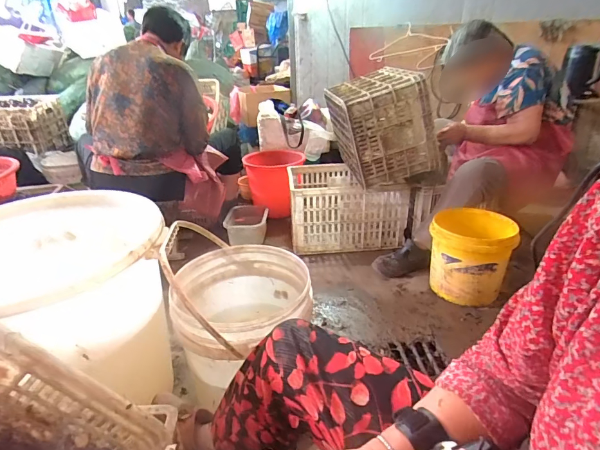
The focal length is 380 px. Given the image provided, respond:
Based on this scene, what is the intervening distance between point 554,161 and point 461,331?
797 mm

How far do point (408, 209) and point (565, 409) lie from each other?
1486mm

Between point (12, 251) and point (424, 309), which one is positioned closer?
point (12, 251)

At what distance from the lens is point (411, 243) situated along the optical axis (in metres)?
1.468

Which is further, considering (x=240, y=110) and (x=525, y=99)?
(x=240, y=110)

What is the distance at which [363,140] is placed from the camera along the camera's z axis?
4.484ft

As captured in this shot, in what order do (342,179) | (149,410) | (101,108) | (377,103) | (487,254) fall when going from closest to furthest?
(149,410) → (487,254) → (377,103) → (101,108) → (342,179)

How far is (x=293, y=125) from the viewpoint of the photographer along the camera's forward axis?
7.119 feet

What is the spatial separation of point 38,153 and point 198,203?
148.4cm

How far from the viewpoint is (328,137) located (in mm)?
2111

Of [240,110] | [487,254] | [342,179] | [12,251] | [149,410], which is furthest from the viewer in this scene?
[240,110]

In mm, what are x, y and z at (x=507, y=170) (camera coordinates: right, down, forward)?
(768, -203, 1395)

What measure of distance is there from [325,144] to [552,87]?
3.576 ft

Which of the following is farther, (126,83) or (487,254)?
(126,83)

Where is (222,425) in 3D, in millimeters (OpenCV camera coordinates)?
(-146, 382, 717)

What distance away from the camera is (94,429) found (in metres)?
0.533

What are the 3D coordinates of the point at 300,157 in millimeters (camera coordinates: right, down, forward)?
(4, -367, 2064)

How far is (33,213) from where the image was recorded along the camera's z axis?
933 millimetres

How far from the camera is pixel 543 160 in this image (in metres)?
1.421

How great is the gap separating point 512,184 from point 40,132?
2637 millimetres

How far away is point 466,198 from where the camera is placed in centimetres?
143.3

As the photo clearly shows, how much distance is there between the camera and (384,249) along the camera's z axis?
1694 mm

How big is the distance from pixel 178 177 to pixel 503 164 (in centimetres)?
125.7
